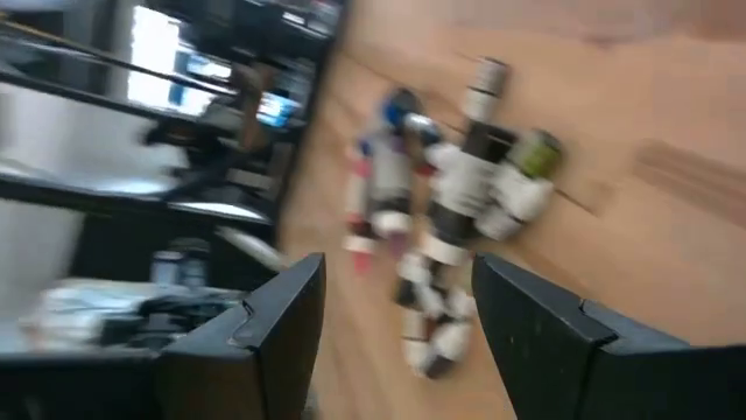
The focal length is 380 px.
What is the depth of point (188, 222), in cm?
72.2
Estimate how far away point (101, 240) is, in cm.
227.1
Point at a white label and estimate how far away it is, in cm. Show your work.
Pixel: (467, 176)
Endpoints: (455, 211), (475, 157)
Size in the image = sqrt((475 - 455)**2 + (211 - 157)**2) = 58 px
Physical size ~ 3.6 cm
Depth = focal length * physical size / size in the image = 380 * 3.6 / 58 = 23.6 cm
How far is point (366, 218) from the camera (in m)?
0.369
